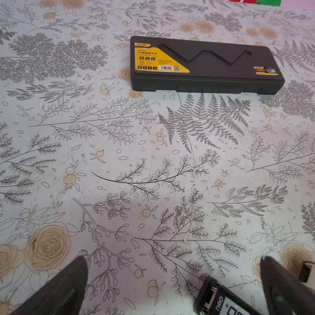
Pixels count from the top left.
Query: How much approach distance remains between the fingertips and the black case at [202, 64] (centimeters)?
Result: 25.0 centimeters
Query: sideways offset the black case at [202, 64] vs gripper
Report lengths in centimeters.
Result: Right: 4.7 centimeters
